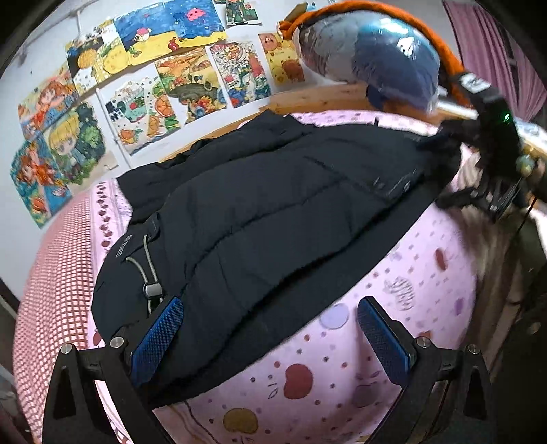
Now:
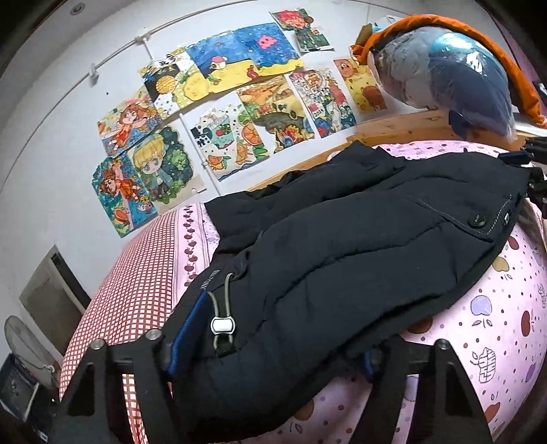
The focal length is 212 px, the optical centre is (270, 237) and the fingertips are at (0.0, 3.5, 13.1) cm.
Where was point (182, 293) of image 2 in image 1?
[100, 266]
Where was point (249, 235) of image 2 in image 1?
[160, 203]
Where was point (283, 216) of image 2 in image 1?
[189, 178]
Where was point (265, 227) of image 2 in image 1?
[172, 190]
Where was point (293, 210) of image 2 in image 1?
[199, 173]
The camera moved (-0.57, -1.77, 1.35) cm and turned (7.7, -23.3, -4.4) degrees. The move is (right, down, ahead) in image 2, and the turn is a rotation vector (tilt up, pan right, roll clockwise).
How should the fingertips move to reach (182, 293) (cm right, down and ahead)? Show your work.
Match in image 1: (100, 266)
Lens distortion: too large to triangulate
Depth by eye ~ 32.1 cm
Right of the camera ~ -14.7 cm
Down from the camera ~ 9.3 cm
From the fingertips = (right, down, depth) - fingertips = (-14.7, 9.3, 32.1) - (0.0, 3.5, 13.1) = (-14.7, 5.8, 19.0) cm
Between the fingers? no
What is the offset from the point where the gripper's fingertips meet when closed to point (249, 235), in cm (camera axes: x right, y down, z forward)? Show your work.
Match in image 1: (160, 203)
Lens distortion: too large to triangulate
Depth by eye ~ 38.9 cm
Right of the camera = (x - centre x) * depth / focal length = (249 - 270) * 38.9 / 212 = -3.9 cm
Down from the camera = (y - centre y) * depth / focal length = (235 - 237) * 38.9 / 212 = -0.4 cm
From the fingertips = (right, down, depth) - fingertips = (-3.9, -0.4, 38.9) - (0.0, 3.5, 13.1) = (-3.9, -3.9, 25.8) cm
Between the fingers? no
